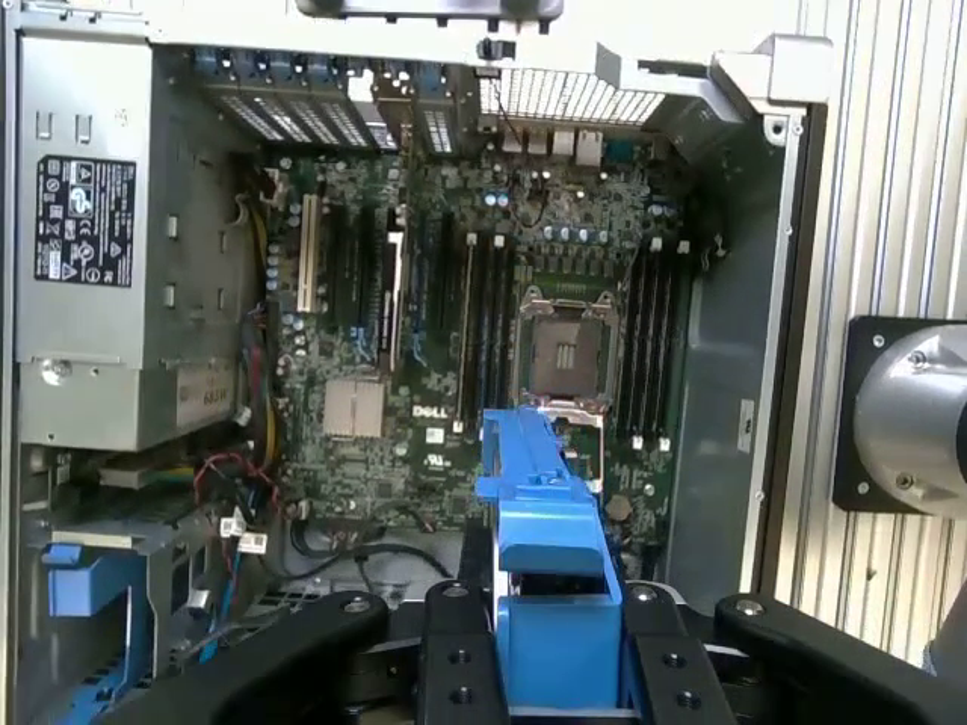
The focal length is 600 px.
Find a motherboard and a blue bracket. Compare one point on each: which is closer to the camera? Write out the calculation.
Motherboard: pixel (441, 290), depth: about 45.2 cm
Blue bracket: pixel (559, 642), depth: about 10.5 cm
Comparison: 10.5 < 45.2
Answer: blue bracket
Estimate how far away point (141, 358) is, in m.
0.312
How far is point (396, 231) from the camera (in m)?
0.395
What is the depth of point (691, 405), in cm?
44.8
